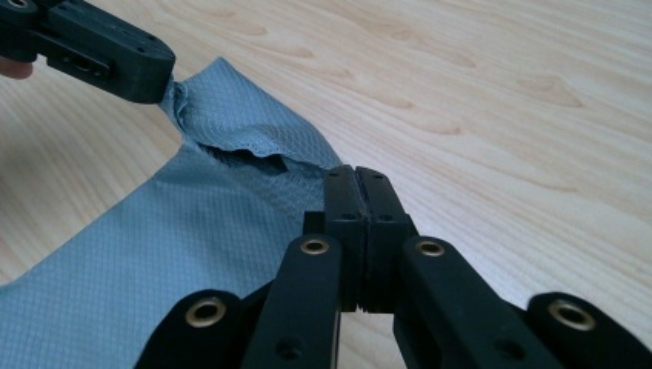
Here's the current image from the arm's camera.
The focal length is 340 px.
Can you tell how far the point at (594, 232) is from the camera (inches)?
6.1 inches
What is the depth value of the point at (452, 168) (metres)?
0.181 metres
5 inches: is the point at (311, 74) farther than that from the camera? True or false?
True
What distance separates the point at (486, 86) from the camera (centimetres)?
21.2 centimetres
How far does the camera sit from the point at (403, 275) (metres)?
0.071 metres
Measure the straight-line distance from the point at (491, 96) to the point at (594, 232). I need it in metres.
0.096 metres
